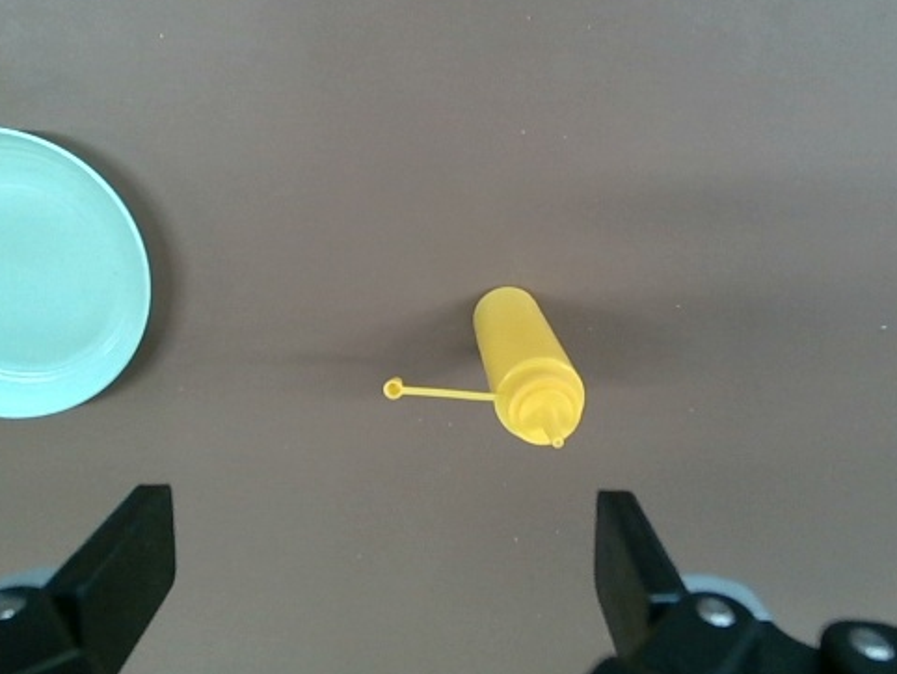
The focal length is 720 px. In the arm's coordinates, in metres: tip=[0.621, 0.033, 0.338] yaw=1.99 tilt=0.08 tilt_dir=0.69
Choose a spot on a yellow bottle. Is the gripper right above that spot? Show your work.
Yellow bottle: pixel (538, 397)
Going straight down, the gripper lands at: (406, 236)
Offset right in the picture: about 0.067 m
Offset up in the picture: about -0.057 m
Picture right, in the arm's axes = (cos(yaw), sin(yaw)) = (cos(1.99), sin(1.99)) = (-0.407, 0.913)
Picture up, in the arm's axes = (-sin(yaw), cos(yaw)) = (-0.913, -0.407)
Move = offset right * picture right + offset up * picture up = 0.067 * (-0.407, 0.913) + (-0.057) * (-0.913, -0.407) = (0.025, 0.084) m
New position = tip + move = (0.621, 0.033) + (0.025, 0.084) = (0.646, 0.117) m
Length of the move = sqrt(0.025^2 + 0.084^2) = 0.088 m
Lined up (within 0.02 m)? 0.088 >= 0.02, so no
